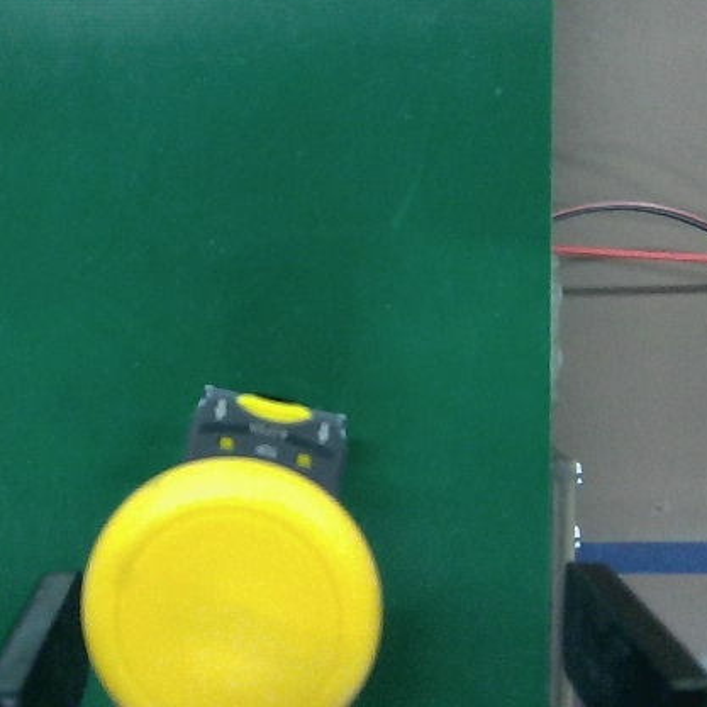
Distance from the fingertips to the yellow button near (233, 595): 4cm.
